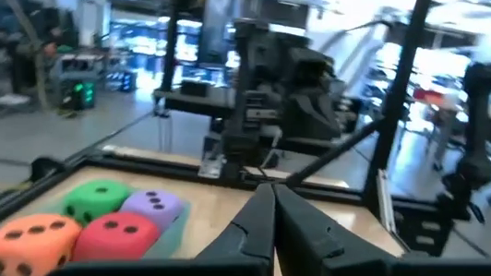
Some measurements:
Would a gripper entering from the left border of the photo reach the green die at (95, 199) sooner than one entering from the right border?
Answer: yes
Which side should I shove the purple die at (156, 204) from, left or right, so it slides out of the frame across the closer side edge?
Answer: right
Would the green die at (95, 199) survive a crop that discards everything to the right of the gripper?
Answer: yes
